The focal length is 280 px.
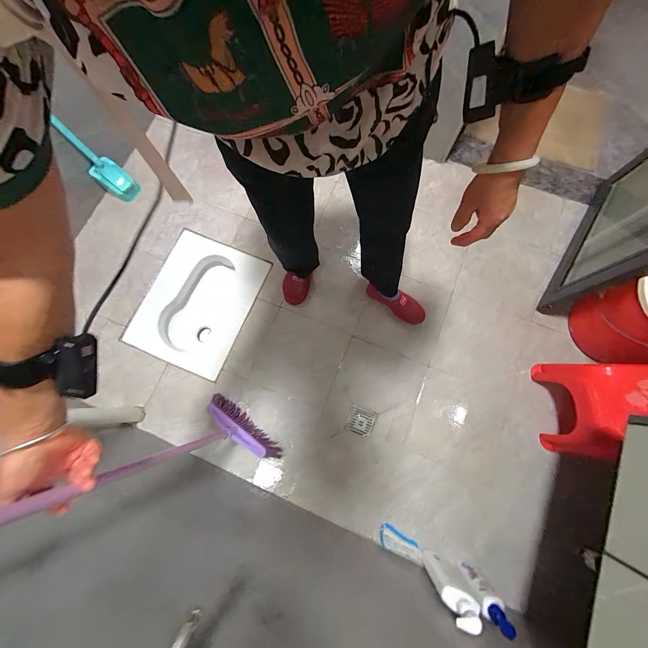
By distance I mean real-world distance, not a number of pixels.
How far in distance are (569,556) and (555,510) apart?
0.12 meters

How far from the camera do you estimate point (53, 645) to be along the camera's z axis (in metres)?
0.50

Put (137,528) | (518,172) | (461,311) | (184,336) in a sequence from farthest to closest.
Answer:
(184,336) → (461,311) → (137,528) → (518,172)

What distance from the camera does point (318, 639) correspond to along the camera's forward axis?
2.470 feet

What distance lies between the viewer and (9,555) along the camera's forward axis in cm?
49.5

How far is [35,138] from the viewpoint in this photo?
0.21 m

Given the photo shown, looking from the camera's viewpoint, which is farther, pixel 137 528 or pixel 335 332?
pixel 335 332

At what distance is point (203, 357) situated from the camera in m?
1.29

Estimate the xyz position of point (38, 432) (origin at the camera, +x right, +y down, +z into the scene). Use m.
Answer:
(-0.332, 0.127, 0.329)

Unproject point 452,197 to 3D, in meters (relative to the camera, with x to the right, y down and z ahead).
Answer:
(0.557, -0.550, 1.225)

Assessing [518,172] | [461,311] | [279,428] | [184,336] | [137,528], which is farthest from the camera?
[184,336]

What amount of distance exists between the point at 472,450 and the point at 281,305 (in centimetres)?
87.8

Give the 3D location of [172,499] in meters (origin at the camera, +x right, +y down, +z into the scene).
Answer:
(-0.444, 0.515, 0.829)

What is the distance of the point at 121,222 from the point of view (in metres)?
1.18

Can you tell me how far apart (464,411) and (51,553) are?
115.4 centimetres

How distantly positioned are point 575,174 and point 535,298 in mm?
641

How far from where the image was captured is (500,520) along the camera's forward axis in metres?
0.94

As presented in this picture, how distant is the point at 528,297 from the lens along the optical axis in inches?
44.79

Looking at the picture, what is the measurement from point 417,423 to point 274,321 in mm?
653

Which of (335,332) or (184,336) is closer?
(335,332)

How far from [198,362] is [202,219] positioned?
63.0 centimetres

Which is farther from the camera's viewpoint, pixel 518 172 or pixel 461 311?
pixel 461 311

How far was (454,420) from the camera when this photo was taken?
1025 millimetres
